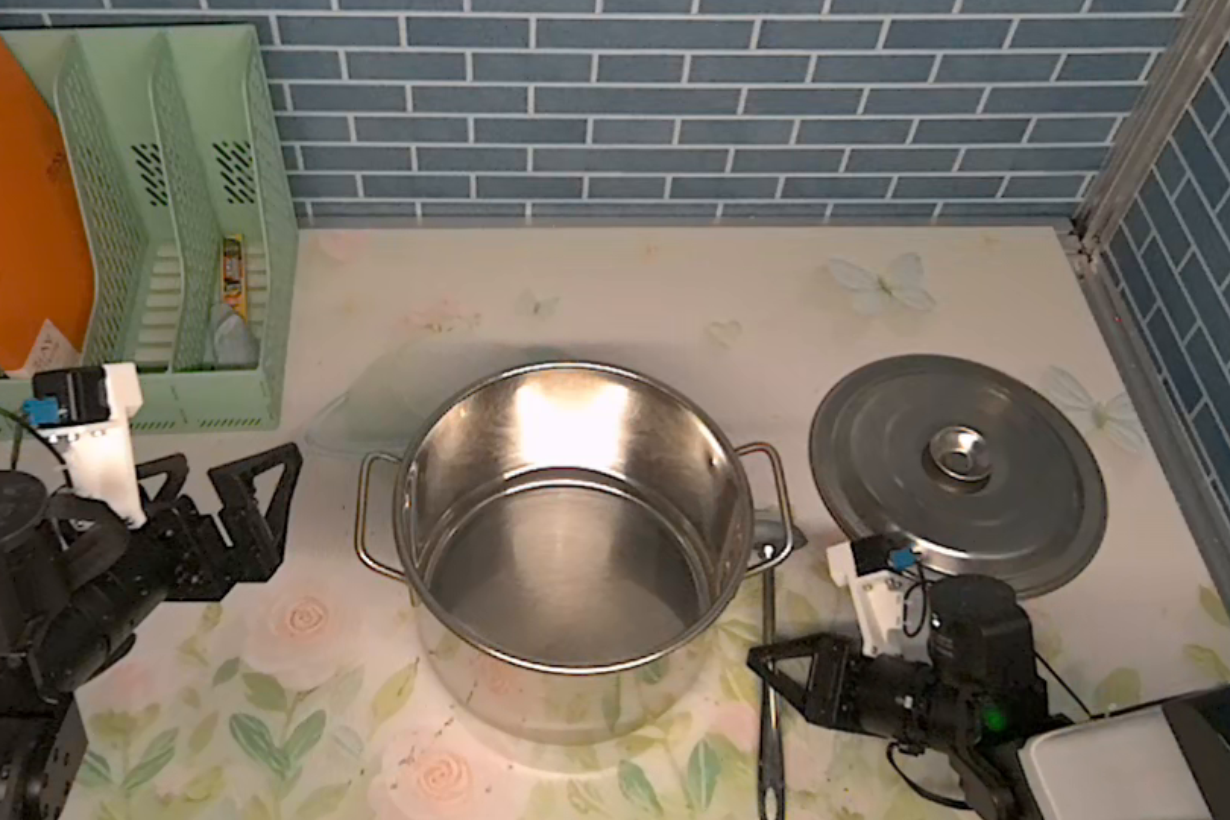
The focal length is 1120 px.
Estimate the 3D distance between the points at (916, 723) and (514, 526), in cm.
35.0
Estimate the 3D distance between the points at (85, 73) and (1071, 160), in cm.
101.3
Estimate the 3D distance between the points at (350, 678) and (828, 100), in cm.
72.3
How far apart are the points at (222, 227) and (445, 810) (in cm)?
63.8
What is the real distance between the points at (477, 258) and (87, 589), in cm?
70.1
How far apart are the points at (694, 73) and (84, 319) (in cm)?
63.1
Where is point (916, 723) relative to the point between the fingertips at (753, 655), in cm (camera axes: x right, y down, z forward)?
9.1, 1.4, -11.3
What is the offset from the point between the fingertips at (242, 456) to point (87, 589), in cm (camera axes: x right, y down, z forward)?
-4.6, 5.3, -13.2
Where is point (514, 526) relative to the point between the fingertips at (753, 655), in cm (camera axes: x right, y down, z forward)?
-19.4, -9.4, 5.7
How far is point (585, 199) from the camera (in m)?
1.25
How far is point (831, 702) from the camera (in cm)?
79.8
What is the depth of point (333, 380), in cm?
109.7
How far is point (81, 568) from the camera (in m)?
0.58
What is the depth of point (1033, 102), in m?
1.15
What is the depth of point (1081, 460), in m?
1.04
